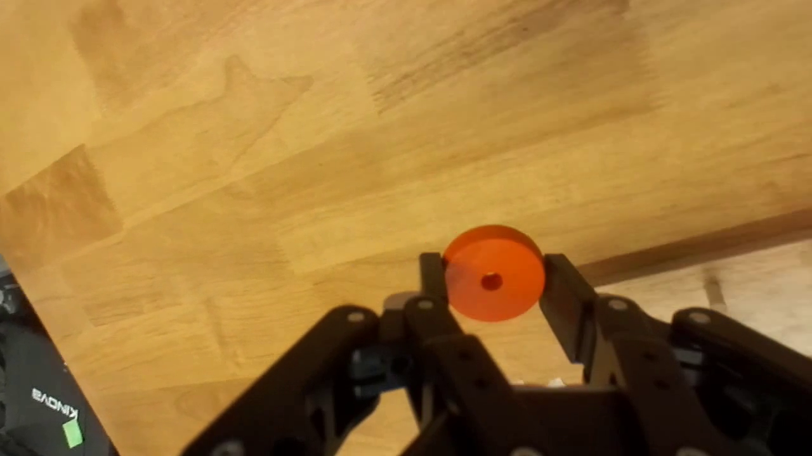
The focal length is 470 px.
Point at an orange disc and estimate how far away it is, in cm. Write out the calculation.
Pixel: (495, 260)
Edges: (489, 225), (500, 320)
Size in the image = √((500 − 489)² + (320 − 225)²) = 96 px
True size ≈ 3.5 cm
Distance from the camera = focal length × true size / size in the image = 470 × 3.5 / 96 = 17.1 cm
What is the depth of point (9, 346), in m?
1.63
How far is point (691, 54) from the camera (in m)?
0.19
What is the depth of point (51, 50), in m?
0.36
